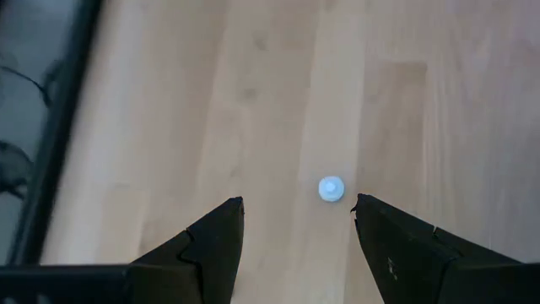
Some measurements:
how far sideways is the white-capped bottle at <331, 188> from the tool tip
right 3.1 centimetres
would 15 centimetres of forward travel leave the gripper short of the white-capped bottle at <331, 188>
Answer yes or no.
no
